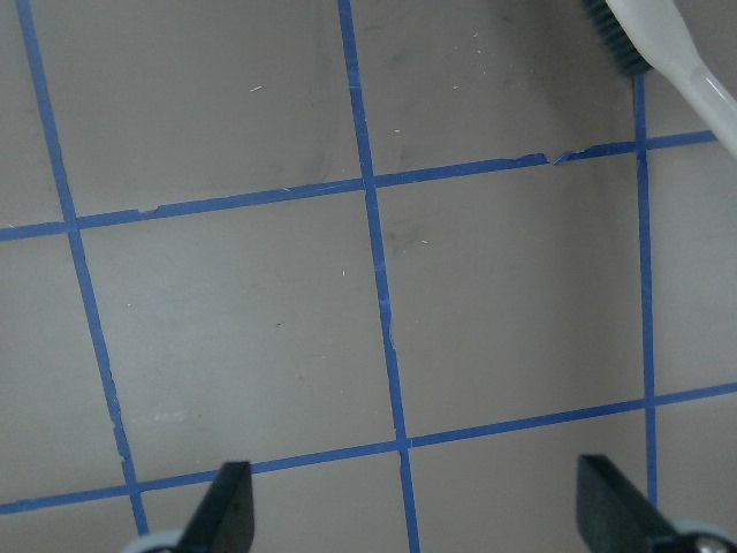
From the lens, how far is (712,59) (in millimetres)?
450

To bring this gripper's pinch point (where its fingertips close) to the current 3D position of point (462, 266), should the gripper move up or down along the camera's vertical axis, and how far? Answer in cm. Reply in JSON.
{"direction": "up", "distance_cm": 6.8}

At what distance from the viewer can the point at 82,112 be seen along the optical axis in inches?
16.46

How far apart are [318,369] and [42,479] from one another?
263mm

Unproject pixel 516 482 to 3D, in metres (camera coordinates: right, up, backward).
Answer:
(0.139, -0.194, -0.508)

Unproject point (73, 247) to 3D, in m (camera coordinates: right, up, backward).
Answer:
(-0.242, 0.025, -0.436)

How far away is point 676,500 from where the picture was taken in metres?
0.527

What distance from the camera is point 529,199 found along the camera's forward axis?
459 millimetres

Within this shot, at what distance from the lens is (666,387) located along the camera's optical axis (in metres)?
0.503

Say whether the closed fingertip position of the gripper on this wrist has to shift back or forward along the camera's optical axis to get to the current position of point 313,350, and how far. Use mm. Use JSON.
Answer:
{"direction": "forward", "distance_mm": 308}

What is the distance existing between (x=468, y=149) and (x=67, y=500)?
468 millimetres

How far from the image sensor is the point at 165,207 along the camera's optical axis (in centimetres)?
43.6

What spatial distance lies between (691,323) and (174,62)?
19.77 inches

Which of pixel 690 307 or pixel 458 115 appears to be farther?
pixel 690 307

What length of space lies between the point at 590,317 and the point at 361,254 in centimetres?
21.6

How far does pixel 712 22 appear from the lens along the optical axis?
44.4 centimetres

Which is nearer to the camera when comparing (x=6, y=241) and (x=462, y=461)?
(x=6, y=241)

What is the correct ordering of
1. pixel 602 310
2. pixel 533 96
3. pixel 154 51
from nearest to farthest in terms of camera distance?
pixel 154 51 → pixel 533 96 → pixel 602 310

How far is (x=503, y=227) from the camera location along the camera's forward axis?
18.18 inches

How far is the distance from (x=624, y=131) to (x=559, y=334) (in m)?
0.184

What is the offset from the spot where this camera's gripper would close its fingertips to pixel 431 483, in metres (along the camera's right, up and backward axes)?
(0.045, -0.135, -0.341)

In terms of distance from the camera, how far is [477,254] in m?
0.464

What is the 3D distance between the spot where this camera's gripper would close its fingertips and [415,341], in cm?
31.5

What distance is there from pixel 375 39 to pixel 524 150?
0.152m

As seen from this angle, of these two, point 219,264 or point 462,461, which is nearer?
point 219,264

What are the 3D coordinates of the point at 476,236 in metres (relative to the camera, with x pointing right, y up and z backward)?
(0.092, 0.036, -0.461)

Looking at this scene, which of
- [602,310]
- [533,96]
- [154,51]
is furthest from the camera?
[602,310]
